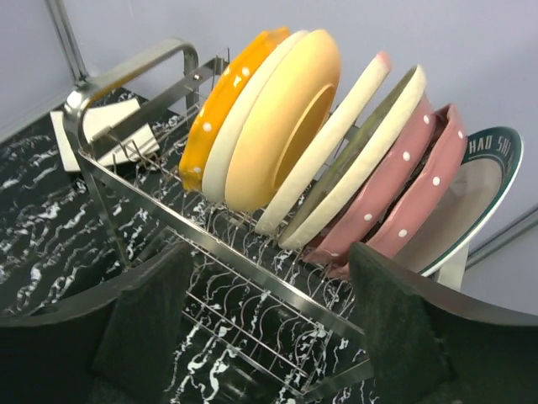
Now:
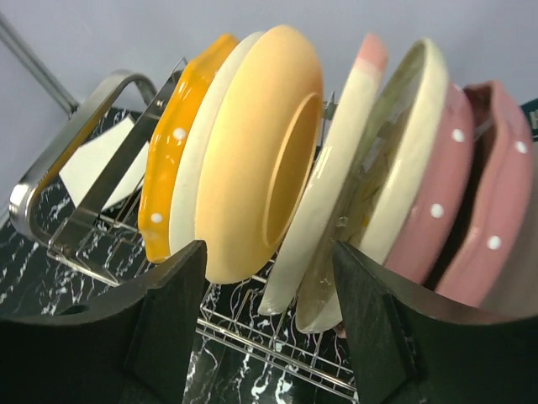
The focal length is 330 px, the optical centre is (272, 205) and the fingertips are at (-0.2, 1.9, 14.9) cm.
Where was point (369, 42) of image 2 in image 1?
[383, 53]
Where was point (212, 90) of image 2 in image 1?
[273, 54]
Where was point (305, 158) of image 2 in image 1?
[312, 133]
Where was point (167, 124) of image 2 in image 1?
[238, 65]
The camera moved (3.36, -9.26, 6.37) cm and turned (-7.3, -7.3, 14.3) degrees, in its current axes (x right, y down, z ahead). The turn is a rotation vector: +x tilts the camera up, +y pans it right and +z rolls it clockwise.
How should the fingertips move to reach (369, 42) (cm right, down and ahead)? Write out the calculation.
Match in image 1: (383, 53)
Lens distortion: small
Without the rotation = (383, 53) rotated by (7.3, 7.3, -14.3) degrees = (390, -42)
Disparity in y = -42 - 42 = -84 px
Pixels from centre = -42 - 205 = -247 px
Depth = (focal length × move down - pixels from centre × move ahead) / disparity = (330 × (-9.26) - (-247) × 6.37) / (-84) = (-3055.8 - (-1573.39)) / (-84) = -1482.41 / (-84) = 17.6 cm
Right of the camera = (x - centre x) × depth / focal length = (369 - 272) × 17.6 / 330 = 5.2 cm
Down from the camera = (y - centre y) × depth / focal length = (42 - 205) × 17.6 / 330 = -8.7 cm
Offset = (right, down, depth) - fingertips = (5.2, -8.7, 17.6) - (-0.2, 1.9, 14.9) = (5.4, -10.6, 2.7) cm
Would the fingertips close on that exact spot? no
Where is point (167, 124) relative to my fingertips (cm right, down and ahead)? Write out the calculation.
Match in image 1: (238, 65)
Lens distortion: small
Without the rotation = (238, 65) rotated by (7.3, 7.3, -14.3) degrees = (238, 23)
Disparity in y = 23 - 124 = -101 px
Pixels from centre = 23 - 205 = -182 px
Depth = (focal length × move down - pixels from centre × move ahead) / disparity = (330 × (-9.26) - (-182) × 6.37) / (-101) = (-3055.8 - (-1159.34)) / (-101) = -1896.46 / (-101) = 18.8 cm
Right of the camera = (x - centre x) × depth / focal length = (167 - 272) × 18.8 / 330 = -6.0 cm
Down from the camera = (y - centre y) × depth / focal length = (124 - 205) × 18.8 / 330 = -4.6 cm
Offset = (right, down, depth) - fingertips = (-6.0, -4.6, 18.8) - (-0.2, 1.9, 14.9) = (-5.8, -6.5, 3.9) cm
Would the fingertips close on that exact spot? no
